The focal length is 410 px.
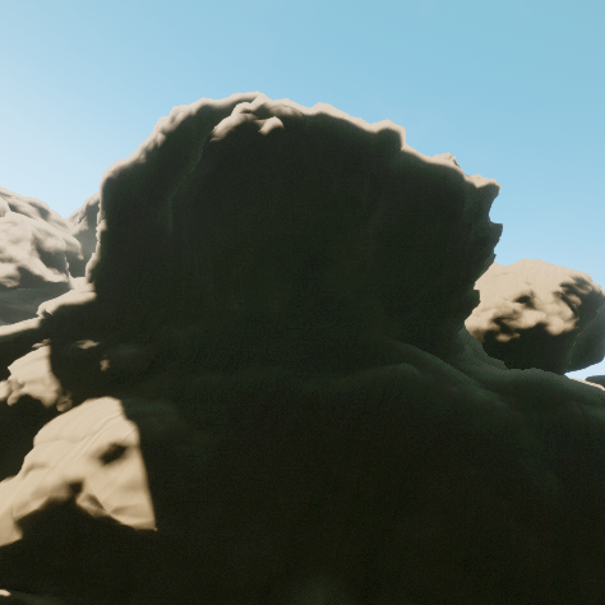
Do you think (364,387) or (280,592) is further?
(364,387)

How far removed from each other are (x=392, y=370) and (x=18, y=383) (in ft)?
81.7

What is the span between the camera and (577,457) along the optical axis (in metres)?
23.5

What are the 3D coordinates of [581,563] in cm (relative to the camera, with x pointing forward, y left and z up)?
(1971, -1336, -1253)

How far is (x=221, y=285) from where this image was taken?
3273 centimetres

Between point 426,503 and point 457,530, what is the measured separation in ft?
9.49

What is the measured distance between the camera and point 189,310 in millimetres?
34231

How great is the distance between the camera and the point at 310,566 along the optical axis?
22.4m

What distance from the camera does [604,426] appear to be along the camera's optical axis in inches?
945

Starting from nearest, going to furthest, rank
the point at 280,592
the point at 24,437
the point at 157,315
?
the point at 280,592 < the point at 24,437 < the point at 157,315

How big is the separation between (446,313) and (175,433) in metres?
25.0

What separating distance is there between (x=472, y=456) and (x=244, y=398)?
14.9 metres

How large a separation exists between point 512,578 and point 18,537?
24242 millimetres

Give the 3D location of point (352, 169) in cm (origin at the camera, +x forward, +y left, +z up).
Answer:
(3237, -389, 1042)

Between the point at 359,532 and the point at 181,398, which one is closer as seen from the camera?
the point at 359,532

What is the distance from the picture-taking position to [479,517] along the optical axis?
21.3 meters

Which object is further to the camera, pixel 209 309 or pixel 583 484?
pixel 209 309

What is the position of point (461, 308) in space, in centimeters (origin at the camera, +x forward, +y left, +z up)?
(3711, -1419, -52)

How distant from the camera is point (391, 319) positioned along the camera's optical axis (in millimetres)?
35237

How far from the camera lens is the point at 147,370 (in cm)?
2999

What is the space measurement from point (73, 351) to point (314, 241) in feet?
62.2

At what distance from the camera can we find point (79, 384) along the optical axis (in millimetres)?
27125

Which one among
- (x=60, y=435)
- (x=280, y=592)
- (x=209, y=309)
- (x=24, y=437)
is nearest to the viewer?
(x=280, y=592)
